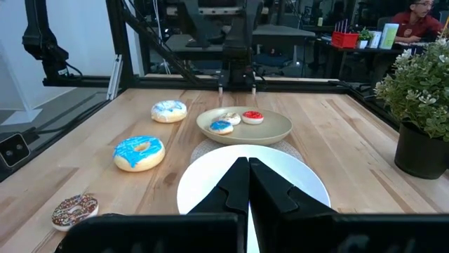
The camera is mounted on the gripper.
Prompt: To push the potted plant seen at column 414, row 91 away from the white donut seen at column 169, row 111, which side of the potted plant does my hand go on, right or left, from the camera's view?
Response: Left.

Prompt: Were the small brown sprinkled donut seen at column 78, row 208 swapped with the potted plant, would the small brown sprinkled donut seen at column 78, row 208 move toward the right side of the frame?
Response: Yes.

Prompt: A time-of-flight sensor at the camera times light round trips. Which gives the shorter round trip: the potted plant or the white donut seen at column 169, row 111?
Response: The potted plant.

Prompt: Relative to the small brown sprinkled donut seen at column 78, row 208, is the camera's pointing error a rightward one?
Response: Yes.

